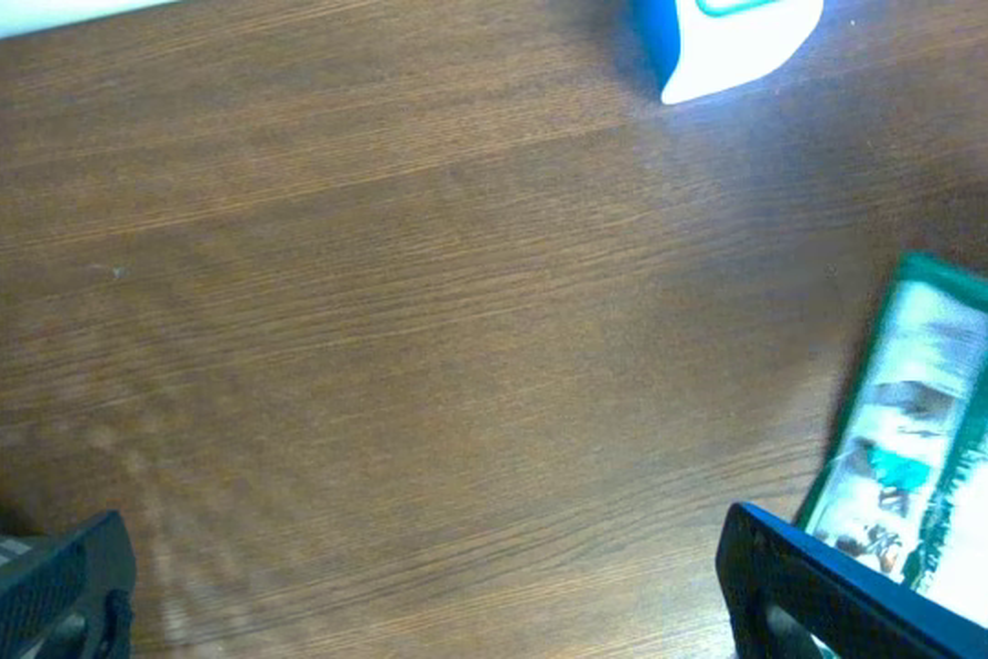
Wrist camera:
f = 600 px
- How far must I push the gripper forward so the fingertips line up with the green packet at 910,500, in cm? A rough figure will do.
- 23 cm ahead.
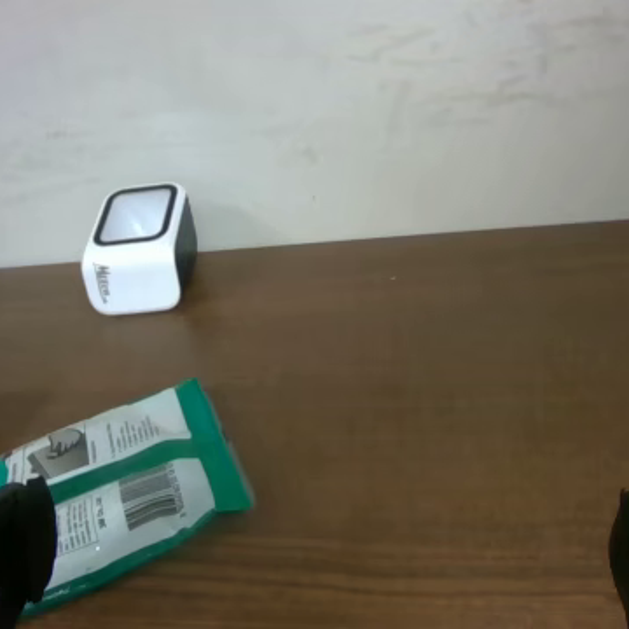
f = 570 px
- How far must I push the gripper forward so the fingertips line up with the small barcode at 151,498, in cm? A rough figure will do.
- 17 cm ahead.
